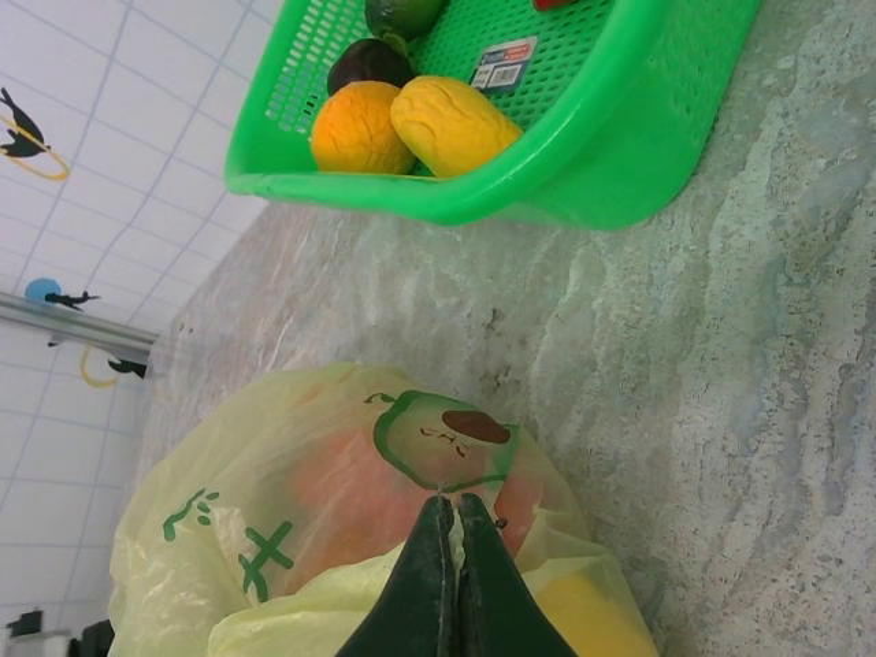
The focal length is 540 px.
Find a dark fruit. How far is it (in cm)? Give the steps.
Pixel: (367, 62)
Edges: (330, 70), (407, 59)
Apparent span = √((407 - 330)² + (70 - 59)²) = 78 px
True span ≈ 5.7 cm
Depth = focal length · true span / apparent span = 540 · 5.7 / 78 = 39.5 cm
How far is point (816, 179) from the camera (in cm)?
17.8
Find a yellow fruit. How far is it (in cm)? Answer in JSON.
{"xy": [453, 125], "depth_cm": 26.7}
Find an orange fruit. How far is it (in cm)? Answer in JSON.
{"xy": [356, 130], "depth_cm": 33.0}
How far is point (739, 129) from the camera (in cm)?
20.4
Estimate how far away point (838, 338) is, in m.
0.16
